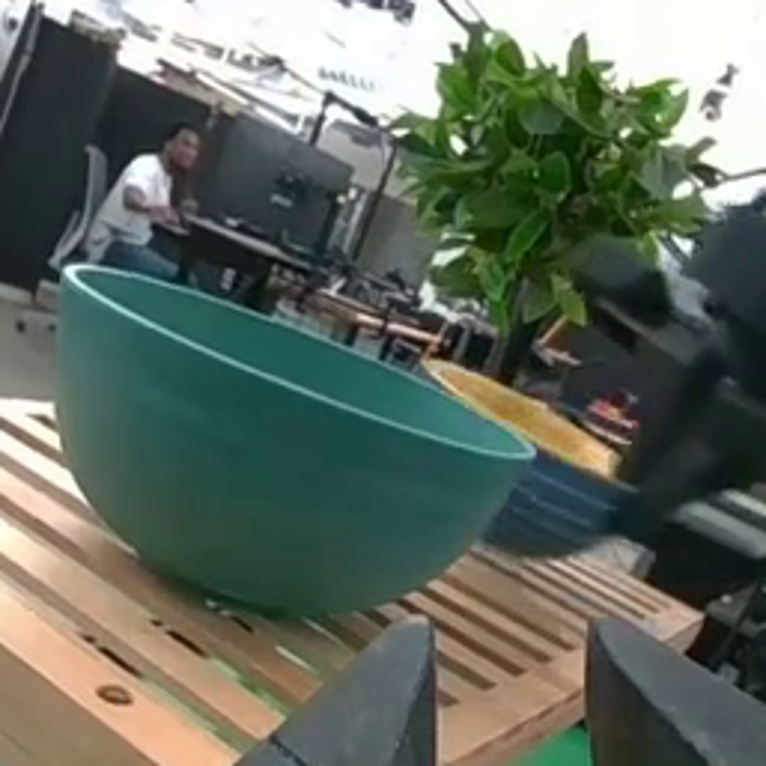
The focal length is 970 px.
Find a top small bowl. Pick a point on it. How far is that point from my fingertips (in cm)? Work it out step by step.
Where the fingertips would meet: at (515, 658), depth ≈ 11.0 cm
Top small bowl: at (293, 478), depth ≈ 23.0 cm
Ahead = object depth − fingertip depth = 23.0 − 11.0 = 12.0 cm
Right of the fingertips ≈ -4.2 cm
Down from the fingertips ≈ -2.2 cm
Distance = √(ahead² + right² + down²) = √(12.0² + (-4.2)² + (-2.2)²) = 12.9 cm
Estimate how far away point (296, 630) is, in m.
0.291
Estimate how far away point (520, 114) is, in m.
0.603
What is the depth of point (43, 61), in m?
5.145
